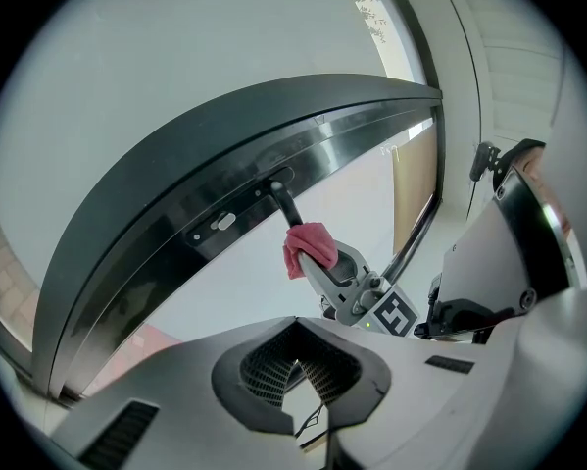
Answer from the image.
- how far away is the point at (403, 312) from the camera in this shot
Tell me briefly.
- The point at (403, 312) appears at a camera distance of 6.0 in.
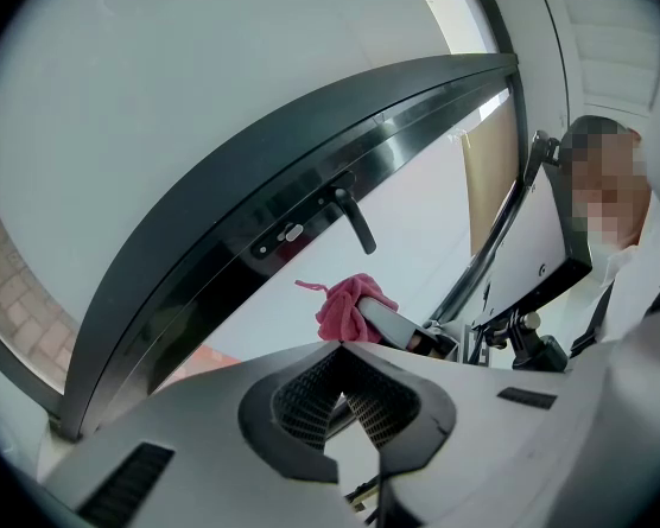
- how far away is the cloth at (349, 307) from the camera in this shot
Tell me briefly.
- The cloth at (349, 307) appears at a camera distance of 8.8 in.
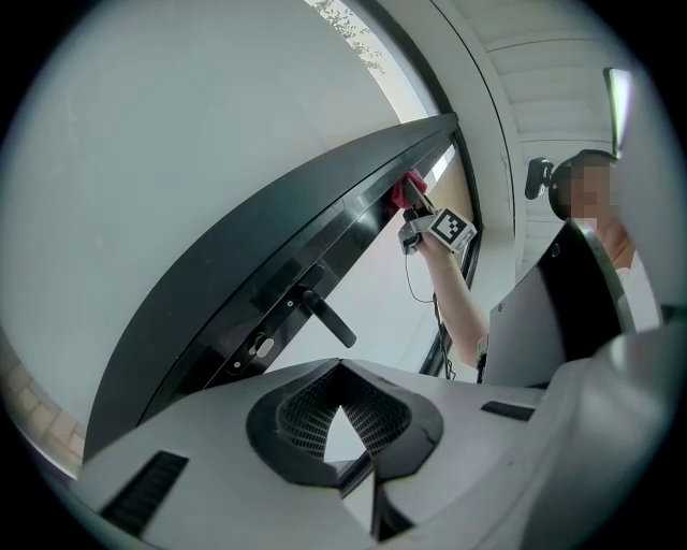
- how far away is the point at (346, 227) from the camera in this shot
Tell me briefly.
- The point at (346, 227) appears at a camera distance of 9.1 in.
